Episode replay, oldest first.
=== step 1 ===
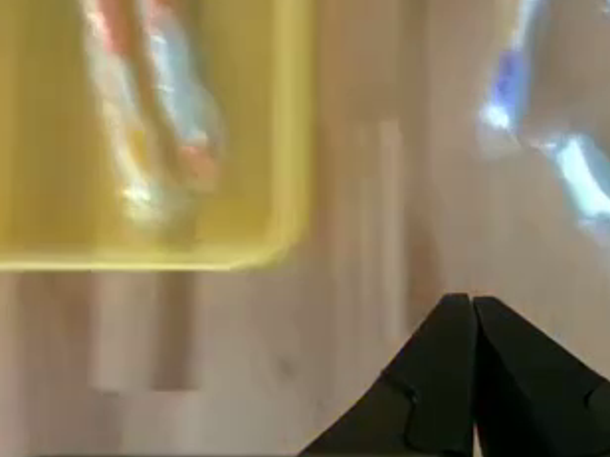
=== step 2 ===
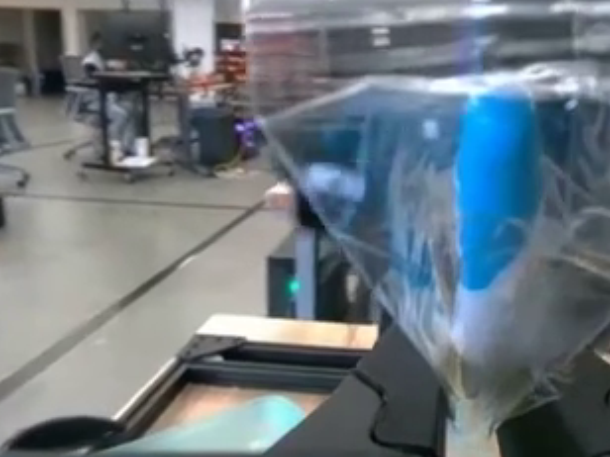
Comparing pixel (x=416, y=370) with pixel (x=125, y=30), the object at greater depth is pixel (x=125, y=30).
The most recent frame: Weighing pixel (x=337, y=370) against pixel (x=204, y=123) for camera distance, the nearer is pixel (x=337, y=370).
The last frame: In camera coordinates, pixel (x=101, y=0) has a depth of 553.1 cm.
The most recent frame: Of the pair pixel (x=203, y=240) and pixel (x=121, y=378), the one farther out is pixel (x=203, y=240).
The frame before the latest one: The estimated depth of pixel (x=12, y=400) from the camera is 29.9 cm.
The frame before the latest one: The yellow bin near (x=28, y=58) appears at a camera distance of 31.2 cm.
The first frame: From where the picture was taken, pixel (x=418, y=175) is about 26.7 cm away.
